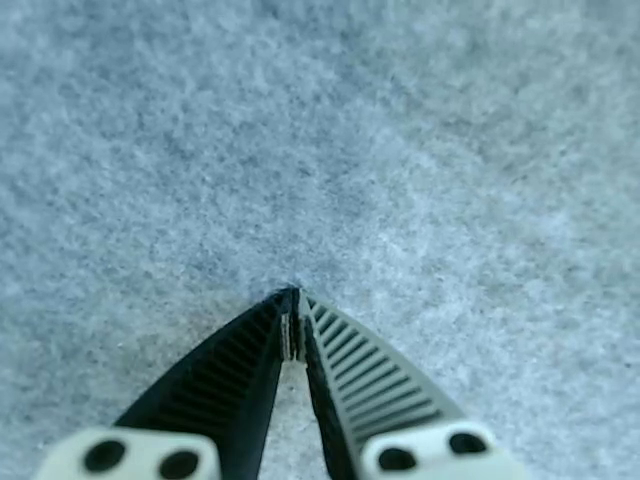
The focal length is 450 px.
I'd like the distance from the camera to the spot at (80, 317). 5.9 inches
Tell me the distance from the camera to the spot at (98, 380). 6.2 inches
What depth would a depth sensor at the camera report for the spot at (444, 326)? 6.0 inches
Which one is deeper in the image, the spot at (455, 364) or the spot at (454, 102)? the spot at (455, 364)
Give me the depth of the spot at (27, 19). 4.7 inches
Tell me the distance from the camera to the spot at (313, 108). 5.1 inches
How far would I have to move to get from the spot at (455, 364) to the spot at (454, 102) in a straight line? 3.5 inches
